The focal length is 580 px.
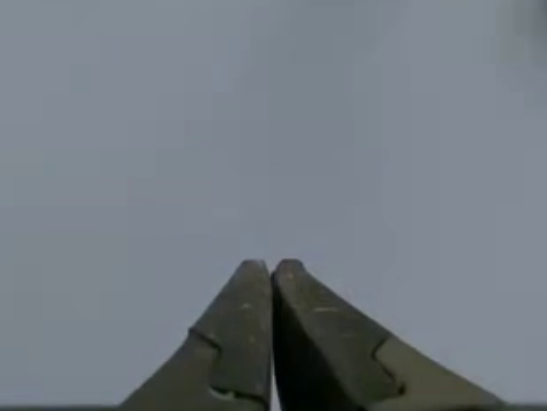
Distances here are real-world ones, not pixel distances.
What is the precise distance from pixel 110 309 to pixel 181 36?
0.20 metres

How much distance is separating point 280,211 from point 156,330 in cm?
9.9

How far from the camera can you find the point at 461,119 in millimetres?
403

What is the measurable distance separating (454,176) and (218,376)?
33.6 cm

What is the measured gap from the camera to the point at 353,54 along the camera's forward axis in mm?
411

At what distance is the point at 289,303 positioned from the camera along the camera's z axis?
87 millimetres

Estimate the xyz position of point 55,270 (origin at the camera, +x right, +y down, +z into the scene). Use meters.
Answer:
(-0.108, 0.032, 0.275)

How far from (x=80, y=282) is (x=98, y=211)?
0.04m

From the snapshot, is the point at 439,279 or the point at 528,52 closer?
the point at 439,279

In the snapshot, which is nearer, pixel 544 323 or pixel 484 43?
pixel 544 323

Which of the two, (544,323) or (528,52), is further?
(528,52)

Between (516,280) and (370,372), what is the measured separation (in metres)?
0.31

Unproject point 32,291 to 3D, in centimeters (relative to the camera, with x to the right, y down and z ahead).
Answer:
(-11.6, 4.2, 26.7)

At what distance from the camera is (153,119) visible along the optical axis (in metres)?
0.34

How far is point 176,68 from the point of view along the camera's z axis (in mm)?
363

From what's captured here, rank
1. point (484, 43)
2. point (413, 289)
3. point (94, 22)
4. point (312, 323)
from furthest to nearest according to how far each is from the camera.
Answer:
point (484, 43)
point (94, 22)
point (413, 289)
point (312, 323)

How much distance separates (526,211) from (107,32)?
11.50 inches

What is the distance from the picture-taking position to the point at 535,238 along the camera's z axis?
1.199ft

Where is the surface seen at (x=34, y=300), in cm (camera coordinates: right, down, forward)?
(-11.5, 4.5, 26.5)

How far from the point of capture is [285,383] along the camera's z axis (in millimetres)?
88

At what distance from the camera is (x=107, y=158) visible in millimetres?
316

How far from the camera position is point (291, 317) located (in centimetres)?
8.4

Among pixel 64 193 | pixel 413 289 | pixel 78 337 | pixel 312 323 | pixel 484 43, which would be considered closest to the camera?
pixel 312 323
